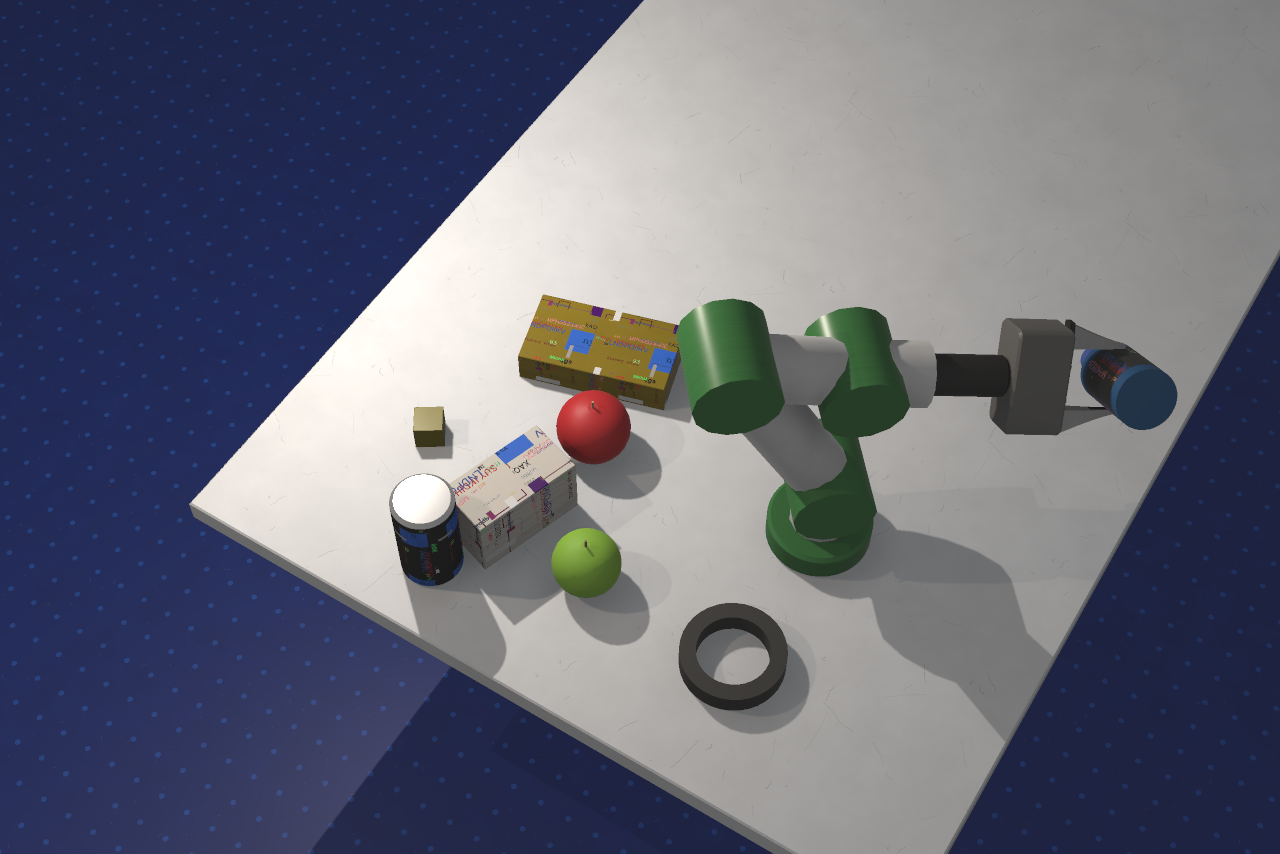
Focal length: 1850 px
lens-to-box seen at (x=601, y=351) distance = 6.7 ft.
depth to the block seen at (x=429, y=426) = 6.6 ft.
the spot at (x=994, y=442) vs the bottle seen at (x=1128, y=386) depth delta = 1.0 ft.
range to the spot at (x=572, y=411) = 6.5 ft.
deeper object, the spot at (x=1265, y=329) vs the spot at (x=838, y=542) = The spot at (x=1265, y=329).
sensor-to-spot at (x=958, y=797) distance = 5.9 ft.
